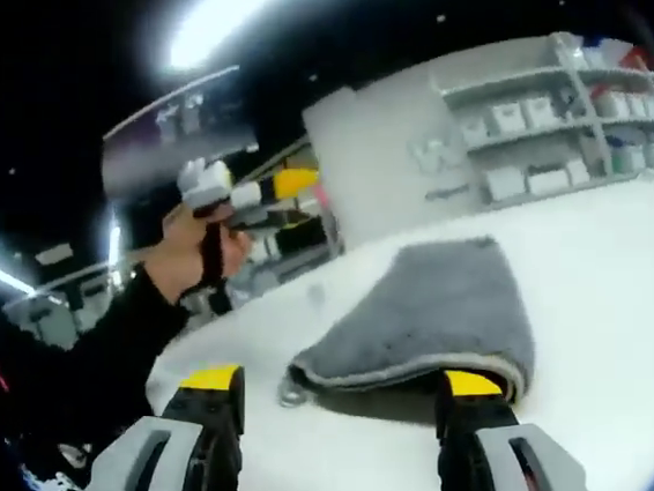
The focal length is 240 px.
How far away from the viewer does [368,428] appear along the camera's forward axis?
121mm

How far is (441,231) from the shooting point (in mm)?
866

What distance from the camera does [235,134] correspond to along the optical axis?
66.4 centimetres

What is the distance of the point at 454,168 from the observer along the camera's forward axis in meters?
2.722

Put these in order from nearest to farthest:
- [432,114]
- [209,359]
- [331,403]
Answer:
[331,403] → [209,359] → [432,114]

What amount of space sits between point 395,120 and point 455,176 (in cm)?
111.1

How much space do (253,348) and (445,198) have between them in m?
3.122

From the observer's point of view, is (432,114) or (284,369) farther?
(432,114)

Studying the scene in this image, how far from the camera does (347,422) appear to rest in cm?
13.2

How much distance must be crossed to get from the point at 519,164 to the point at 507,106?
2.373 feet

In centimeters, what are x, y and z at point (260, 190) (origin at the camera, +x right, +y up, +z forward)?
(-7.2, 6.1, 25.7)

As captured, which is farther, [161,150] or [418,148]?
[418,148]

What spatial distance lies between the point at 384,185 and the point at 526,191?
1908mm

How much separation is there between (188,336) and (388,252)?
25.64 inches

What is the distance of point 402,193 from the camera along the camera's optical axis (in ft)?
10.439

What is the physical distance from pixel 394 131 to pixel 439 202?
115.7cm

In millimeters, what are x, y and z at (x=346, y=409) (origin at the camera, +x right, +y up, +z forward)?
(13, -116, 146)

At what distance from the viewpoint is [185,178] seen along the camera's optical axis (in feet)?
0.942

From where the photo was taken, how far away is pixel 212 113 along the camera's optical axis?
0.653 m

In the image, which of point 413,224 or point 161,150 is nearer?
point 161,150

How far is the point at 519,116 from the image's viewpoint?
158.8cm

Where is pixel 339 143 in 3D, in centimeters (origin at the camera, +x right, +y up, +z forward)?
(17.7, 155.5, 352.5)

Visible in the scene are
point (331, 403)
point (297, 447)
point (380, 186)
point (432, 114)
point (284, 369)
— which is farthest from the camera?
point (380, 186)
